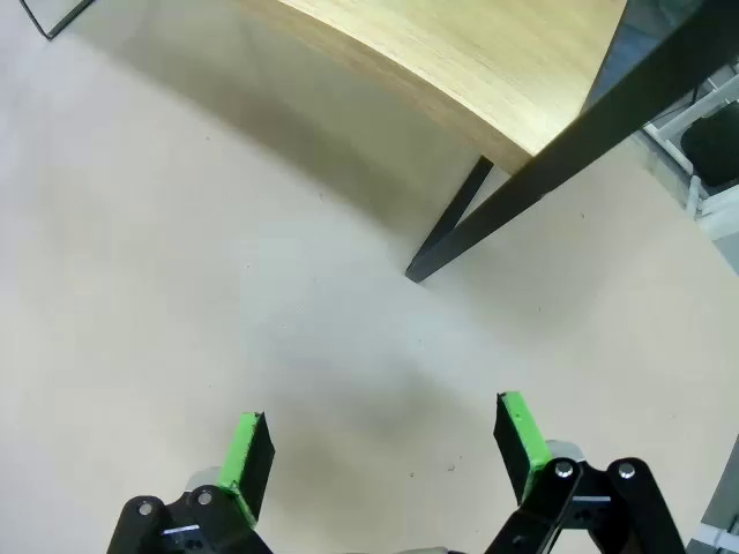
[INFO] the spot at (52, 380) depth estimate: 25.7 cm
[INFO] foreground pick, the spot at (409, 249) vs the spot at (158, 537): the spot at (158, 537)
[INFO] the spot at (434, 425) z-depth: 24.7 cm
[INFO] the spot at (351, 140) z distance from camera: 27.0 cm
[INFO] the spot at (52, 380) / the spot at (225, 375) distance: 15.3 cm
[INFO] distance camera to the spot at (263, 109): 27.5 cm
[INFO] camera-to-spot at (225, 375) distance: 25.4 cm
